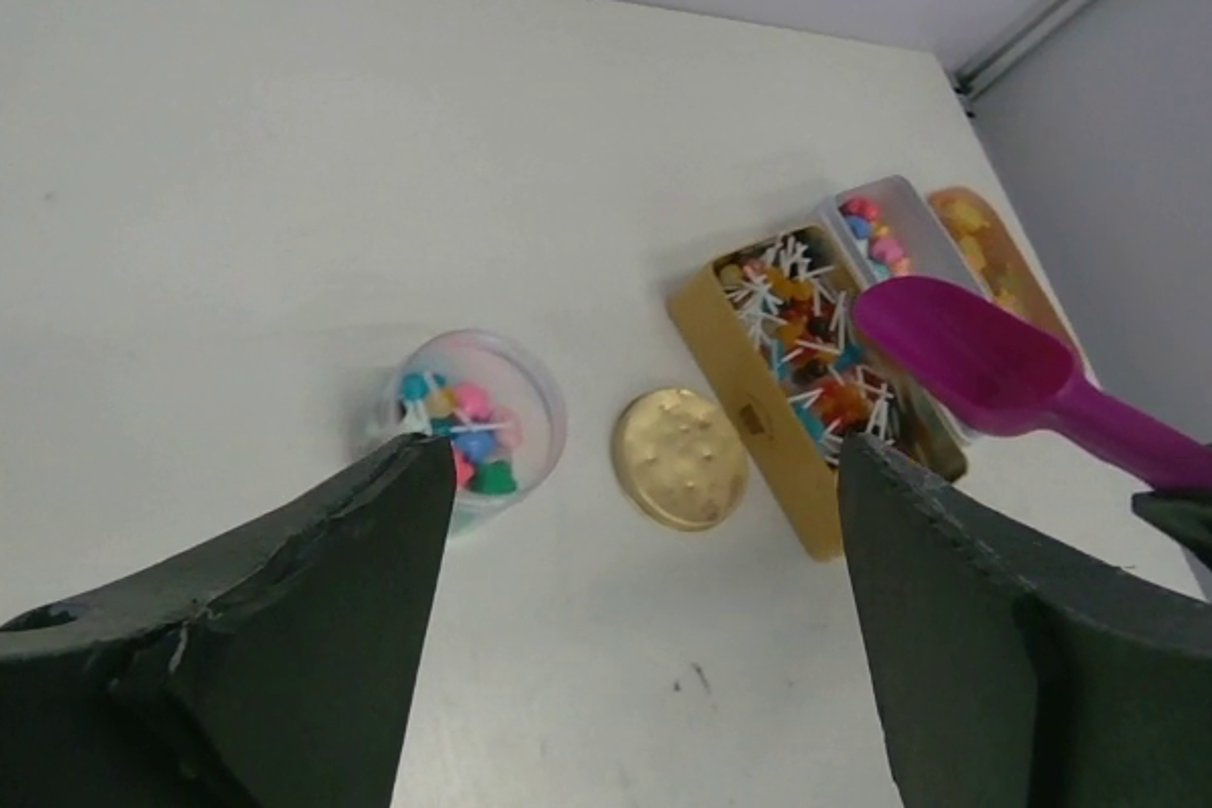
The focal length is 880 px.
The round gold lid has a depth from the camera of 50.2cm.
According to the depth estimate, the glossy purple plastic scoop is 43.5cm from the camera.
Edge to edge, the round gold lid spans 8.3cm.
